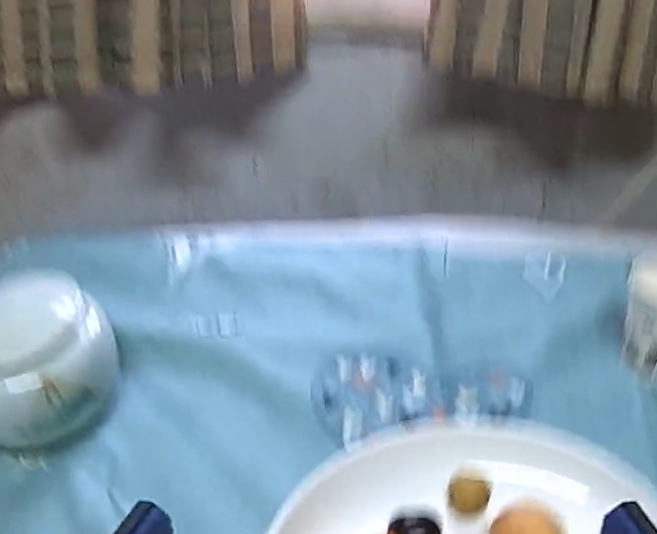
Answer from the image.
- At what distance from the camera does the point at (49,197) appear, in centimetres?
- ~106.5 centimetres
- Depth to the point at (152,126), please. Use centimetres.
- ~101.6 centimetres
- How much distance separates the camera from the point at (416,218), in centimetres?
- ~113.1 centimetres
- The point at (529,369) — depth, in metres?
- ~0.445 metres
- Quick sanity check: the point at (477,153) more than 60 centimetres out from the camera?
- yes
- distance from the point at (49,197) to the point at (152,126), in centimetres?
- ~26.1 centimetres
